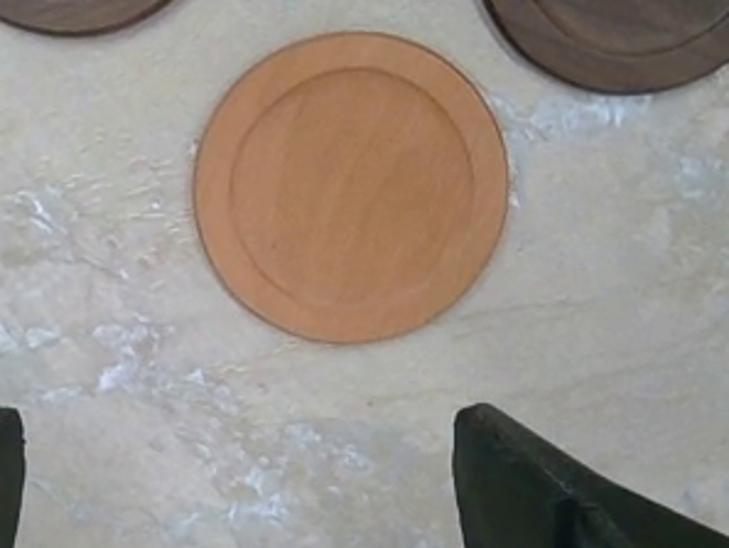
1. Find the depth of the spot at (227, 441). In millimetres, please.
approximately 303 millimetres
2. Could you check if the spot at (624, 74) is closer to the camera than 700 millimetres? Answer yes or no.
yes
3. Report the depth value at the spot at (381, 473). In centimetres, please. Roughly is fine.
approximately 31 centimetres
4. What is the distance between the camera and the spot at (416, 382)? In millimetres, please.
approximately 303 millimetres
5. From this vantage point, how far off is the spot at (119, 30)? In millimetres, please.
approximately 269 millimetres
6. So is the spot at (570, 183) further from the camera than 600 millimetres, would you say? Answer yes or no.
no
